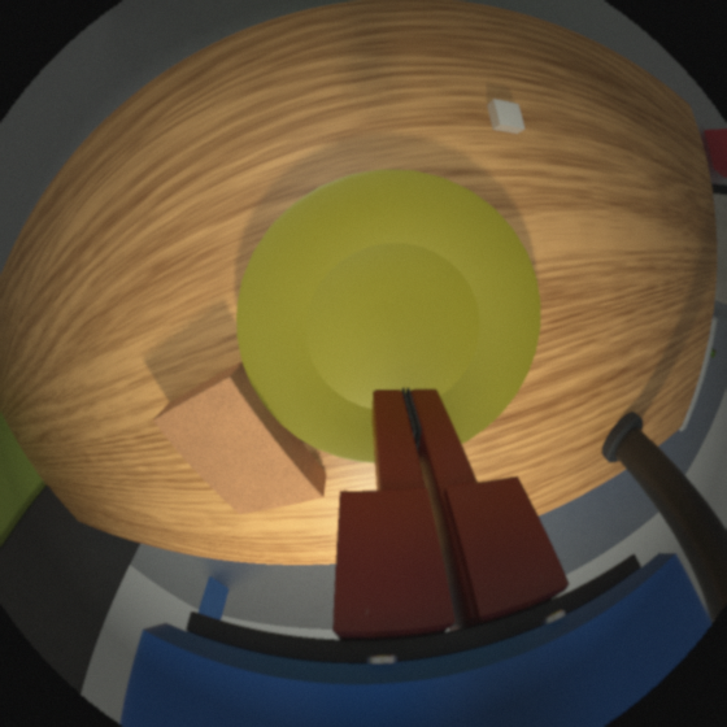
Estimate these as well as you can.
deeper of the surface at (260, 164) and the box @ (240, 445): box @ (240, 445)
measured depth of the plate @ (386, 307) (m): 0.204
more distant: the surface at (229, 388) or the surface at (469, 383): surface at (469, 383)
